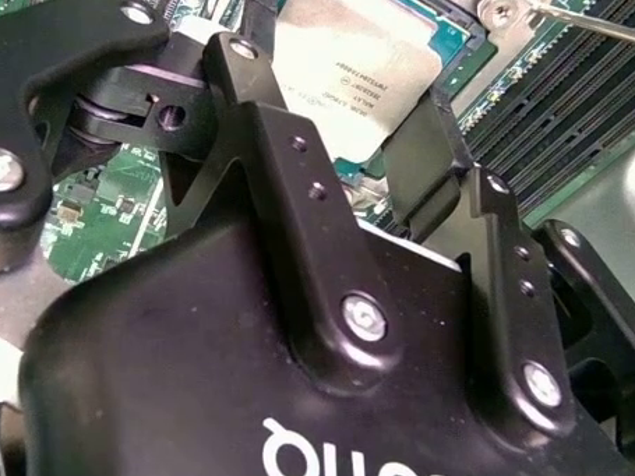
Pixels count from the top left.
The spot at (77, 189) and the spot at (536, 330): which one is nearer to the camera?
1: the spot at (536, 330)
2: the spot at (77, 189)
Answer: 1
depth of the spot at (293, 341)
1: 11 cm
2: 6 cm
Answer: 2
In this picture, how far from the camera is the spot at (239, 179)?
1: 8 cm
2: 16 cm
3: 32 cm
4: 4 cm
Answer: 1
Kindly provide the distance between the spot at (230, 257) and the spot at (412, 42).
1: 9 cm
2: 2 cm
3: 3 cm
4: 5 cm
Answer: 1
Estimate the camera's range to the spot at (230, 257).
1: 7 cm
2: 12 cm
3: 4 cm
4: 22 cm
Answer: 1
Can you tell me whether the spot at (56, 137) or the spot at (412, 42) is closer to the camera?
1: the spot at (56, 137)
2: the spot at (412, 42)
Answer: 1
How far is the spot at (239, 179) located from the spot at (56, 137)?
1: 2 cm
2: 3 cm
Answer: 2
